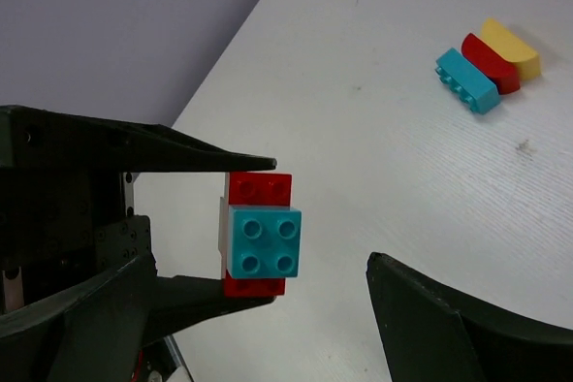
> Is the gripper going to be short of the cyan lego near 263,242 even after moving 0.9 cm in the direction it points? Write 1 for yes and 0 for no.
1
